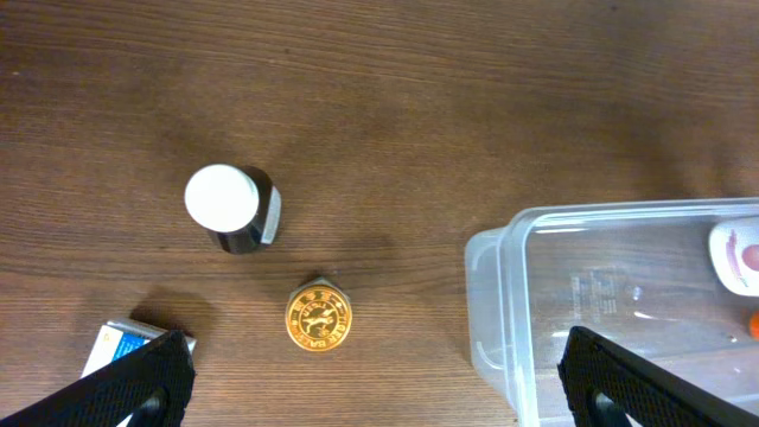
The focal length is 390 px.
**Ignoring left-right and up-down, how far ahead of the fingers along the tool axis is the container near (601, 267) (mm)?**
199 millimetres forward.

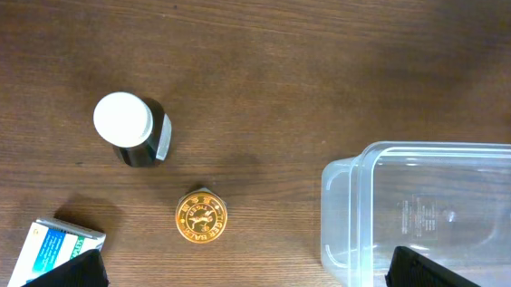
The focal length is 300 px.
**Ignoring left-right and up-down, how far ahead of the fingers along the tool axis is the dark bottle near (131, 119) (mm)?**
87 millimetres forward.

